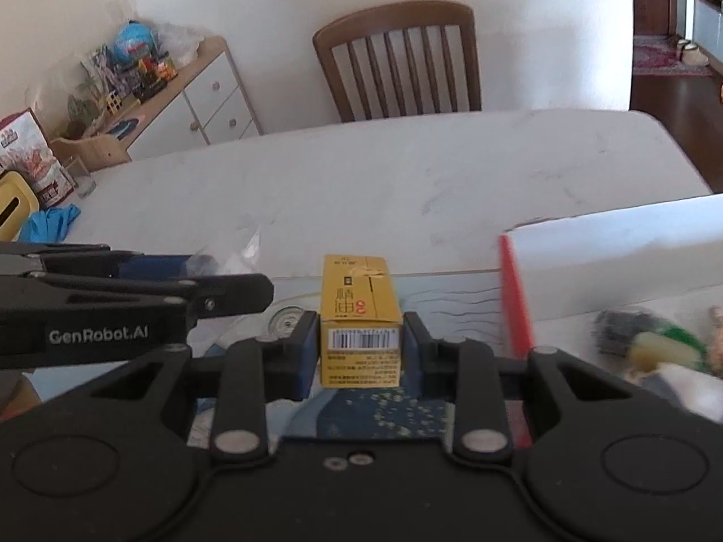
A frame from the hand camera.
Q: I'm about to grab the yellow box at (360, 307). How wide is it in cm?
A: 2.6 cm
